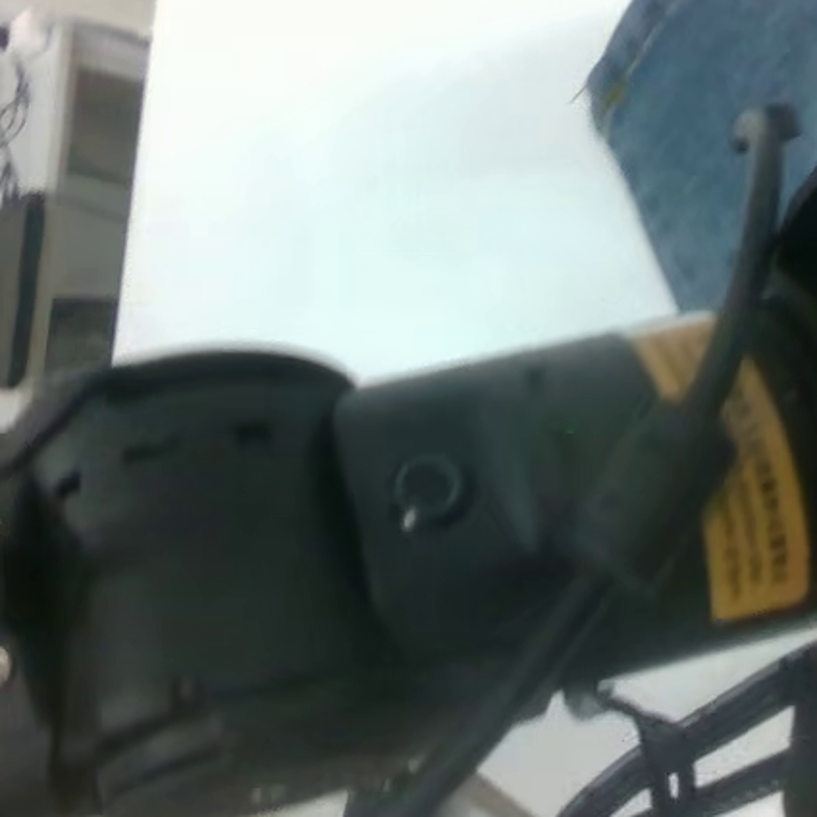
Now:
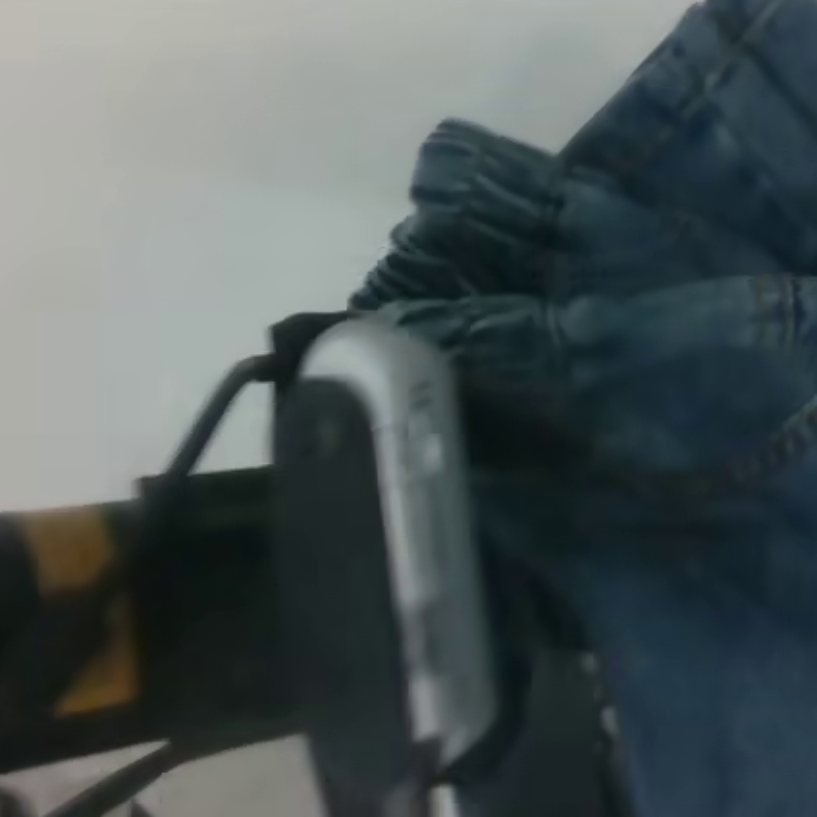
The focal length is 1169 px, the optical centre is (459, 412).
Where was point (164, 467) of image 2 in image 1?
hidden
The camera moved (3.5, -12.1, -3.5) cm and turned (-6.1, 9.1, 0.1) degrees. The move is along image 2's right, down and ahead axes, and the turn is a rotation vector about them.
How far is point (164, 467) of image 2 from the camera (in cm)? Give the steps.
Match in image 1: hidden, so can't triangulate
Depth by eye ~ 58.2 cm
